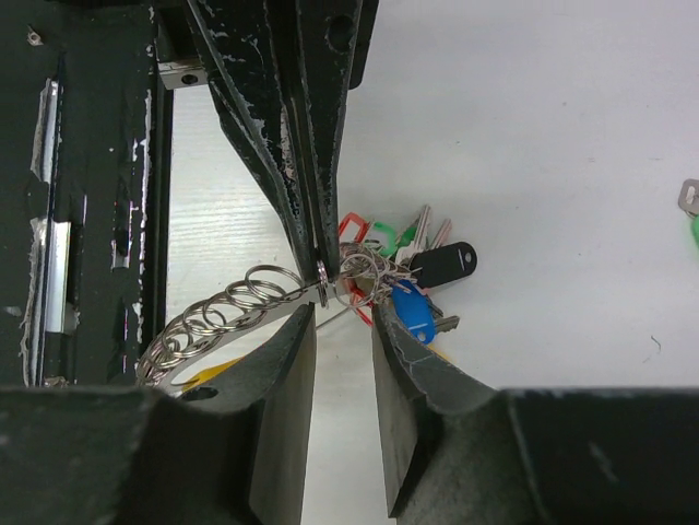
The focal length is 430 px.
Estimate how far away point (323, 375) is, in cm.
25.8
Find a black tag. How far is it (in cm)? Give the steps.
Location: (450, 263)
Opposite edges: (439, 248), (449, 281)
Span in pixels = √((449 - 439)² + (281 - 248)²) = 34 px
Real span ≈ 2.1 cm
Depth = focal length · real span / span in pixels = 430 · 2.1 / 34 = 26.6 cm
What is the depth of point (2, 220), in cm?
26.5
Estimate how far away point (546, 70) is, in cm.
29.4
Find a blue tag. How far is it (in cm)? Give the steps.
Location: (411, 305)
Opposite edges: (397, 287), (434, 337)
Span in pixels = √((434 - 397)² + (337 - 287)²) = 62 px
Real span ≈ 3.6 cm
Depth = focal length · real span / span in pixels = 430 · 3.6 / 62 = 25.0 cm
